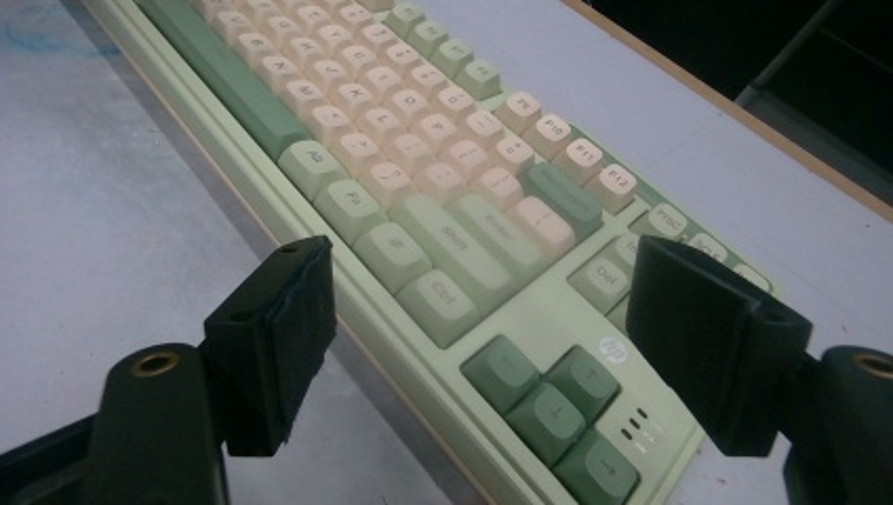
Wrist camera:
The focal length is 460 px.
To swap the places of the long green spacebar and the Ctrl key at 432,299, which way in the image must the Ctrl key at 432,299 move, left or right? Left.
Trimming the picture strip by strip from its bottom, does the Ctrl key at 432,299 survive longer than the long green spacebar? No.
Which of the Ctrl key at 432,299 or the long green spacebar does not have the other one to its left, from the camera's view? The long green spacebar.
